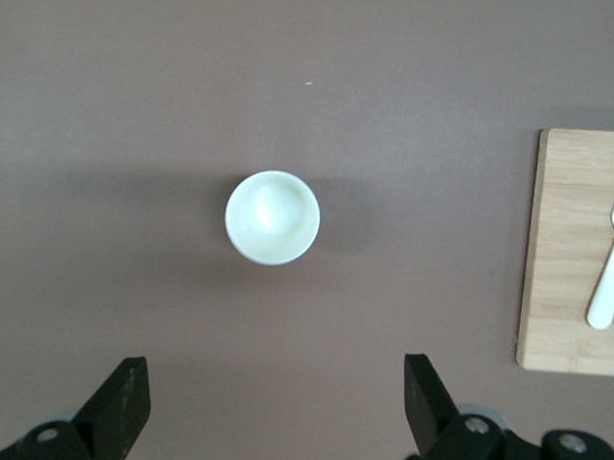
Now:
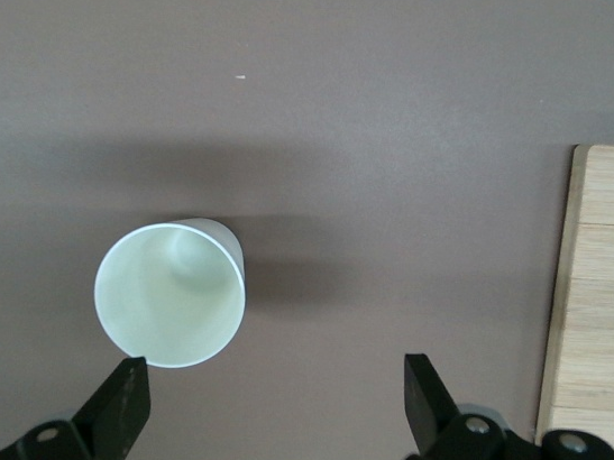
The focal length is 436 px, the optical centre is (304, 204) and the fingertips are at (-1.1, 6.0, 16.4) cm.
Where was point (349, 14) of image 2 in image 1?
[382, 40]
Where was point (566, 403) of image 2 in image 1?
[538, 313]
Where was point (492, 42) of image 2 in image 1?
[481, 58]
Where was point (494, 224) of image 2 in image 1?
[484, 185]
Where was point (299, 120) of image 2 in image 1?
[347, 113]
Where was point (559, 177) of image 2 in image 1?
[531, 152]
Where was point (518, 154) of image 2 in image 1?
[500, 135]
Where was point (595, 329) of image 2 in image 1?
[557, 259]
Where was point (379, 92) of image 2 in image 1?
[403, 93]
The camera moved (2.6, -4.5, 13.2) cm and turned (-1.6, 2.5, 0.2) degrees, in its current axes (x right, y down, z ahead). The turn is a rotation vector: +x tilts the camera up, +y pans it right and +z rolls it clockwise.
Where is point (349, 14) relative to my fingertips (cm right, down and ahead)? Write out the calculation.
Same point in image 1: (382, 40)
Lens distortion: small, but the point shifts too little to triangulate reliably
Depth by eye ≈ 27.9 cm
Right of the camera = (x - centre x) × depth / focal length = (349 - 304) × 27.9 / 436 = 2.9 cm
Down from the camera = (y - centre y) × depth / focal length = (14 - 204) × 27.9 / 436 = -12.2 cm
Offset = (right, down, depth) - fingertips = (2.9, -12.2, 27.9) - (-1.1, 6.0, 16.4) = (4.0, -18.2, 11.5) cm
Between the fingers? no
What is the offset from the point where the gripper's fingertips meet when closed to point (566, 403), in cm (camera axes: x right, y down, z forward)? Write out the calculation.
Same point in image 1: (538, 313)
Lens distortion: small
Corrected for the turn = (538, 313) rotated by (1.6, -2.5, -0.2) degrees = (513, 297)
Disparity in y = 297 - 403 = -106 px
Pixels from centre = 297 - 204 = 93 px
Depth = (focal length × move down - pixels from centre × move ahead) / disparity = (436 × (-4.5) - 93 × 13.2) / (-106) = (-1962 - 1227.6) / (-106) = -3189.6 / (-106) = 30.1 cm
Right of the camera ≈ 18.3 cm
Down from the camera ≈ 13.9 cm
Offset = (right, down, depth) - fingertips = (18.3, 13.9, 30.1) - (-1.1, 6.0, 16.4) = (19.4, 7.9, 13.7) cm
Between the fingers? no
